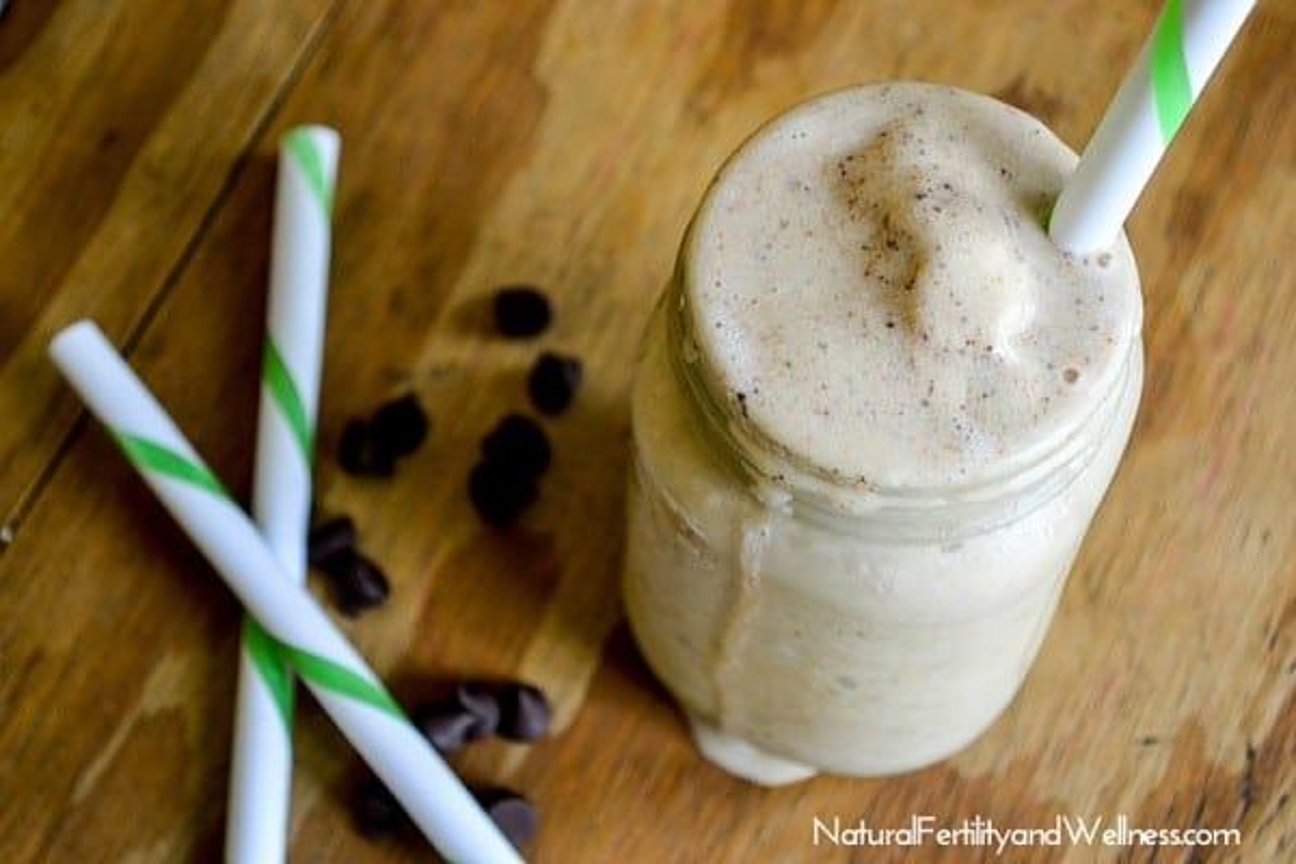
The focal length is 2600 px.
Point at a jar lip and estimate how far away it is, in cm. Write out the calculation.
Location: (862, 493)
Edge pixels: (698, 424), (1070, 480)
Size in pixels = √((1070 − 698)² + (480 − 424)²) = 376 px
Real size ≈ 5.6 cm
Distance from the camera = focal length × real size / size in pixels = 2600 × 5.6 / 376 = 38.7 cm
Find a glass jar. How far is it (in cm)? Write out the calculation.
Location: (837, 545)
Edge pixels: (837, 772), (856, 91)
Size in pixels = √((856 − 837)² + (772 − 91)²) = 681 px
Real size ≈ 11.0 cm
Distance from the camera = focal length × real size / size in pixels = 2600 × 11.0 / 681 = 42.0 cm
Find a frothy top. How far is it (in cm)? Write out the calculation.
Location: (901, 292)
Edge pixels: (690, 232), (1126, 353)
Size in pixels = √((1126 − 690)² + (353 − 232)²) = 452 px
Real size ≈ 6.7 cm
Distance from the camera = focal length × real size / size in pixels = 2600 × 6.7 / 452 = 38.5 cm
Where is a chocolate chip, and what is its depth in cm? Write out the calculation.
Location: (461, 716)
Edge pixels: (424, 733), (497, 698)
Size in pixels = √((497 − 424)² + (733 − 698)²) = 81 px
Real size ≈ 1.5 cm
Distance from the camera = focal length × real size / size in pixels = 2600 × 1.5 / 81 = 48.1 cm
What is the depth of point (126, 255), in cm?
53.1
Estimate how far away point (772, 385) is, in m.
0.38
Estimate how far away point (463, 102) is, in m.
0.54
